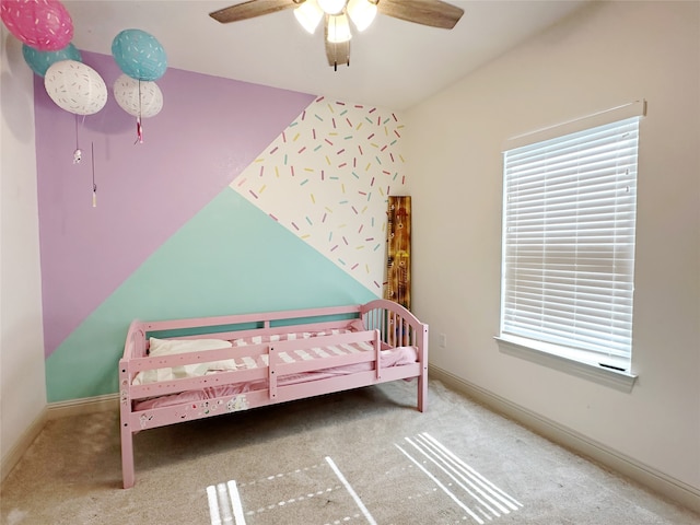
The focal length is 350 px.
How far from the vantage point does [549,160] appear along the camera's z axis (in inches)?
86.7

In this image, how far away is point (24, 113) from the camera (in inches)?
83.7

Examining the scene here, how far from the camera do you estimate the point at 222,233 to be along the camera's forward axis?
2.82 metres

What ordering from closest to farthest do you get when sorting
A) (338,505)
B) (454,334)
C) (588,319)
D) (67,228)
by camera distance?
(338,505) < (588,319) < (67,228) < (454,334)

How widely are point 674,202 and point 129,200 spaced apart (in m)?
3.23

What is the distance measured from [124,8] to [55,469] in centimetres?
251

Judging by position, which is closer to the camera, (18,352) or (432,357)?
(18,352)

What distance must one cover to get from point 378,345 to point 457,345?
2.94ft

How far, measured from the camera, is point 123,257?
2545mm

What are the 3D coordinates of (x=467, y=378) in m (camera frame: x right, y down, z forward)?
(0.93, 0.93, 2.82)

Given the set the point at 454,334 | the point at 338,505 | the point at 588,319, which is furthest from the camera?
the point at 454,334

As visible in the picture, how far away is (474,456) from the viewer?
1988 mm

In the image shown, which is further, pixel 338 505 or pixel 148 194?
pixel 148 194

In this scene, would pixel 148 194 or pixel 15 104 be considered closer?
pixel 15 104

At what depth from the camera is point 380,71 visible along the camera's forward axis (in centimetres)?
267

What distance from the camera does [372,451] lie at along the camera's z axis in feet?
6.68

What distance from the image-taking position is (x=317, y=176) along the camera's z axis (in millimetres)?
3135

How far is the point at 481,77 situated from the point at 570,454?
8.32 feet

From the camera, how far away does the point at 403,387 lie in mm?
2932

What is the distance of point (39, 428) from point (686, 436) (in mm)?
3554

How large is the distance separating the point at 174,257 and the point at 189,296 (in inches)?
12.6

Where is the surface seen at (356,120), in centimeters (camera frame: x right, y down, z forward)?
(6, -130, 327)

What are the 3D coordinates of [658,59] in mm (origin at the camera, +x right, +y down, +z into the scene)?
(1465, -962, 1682)
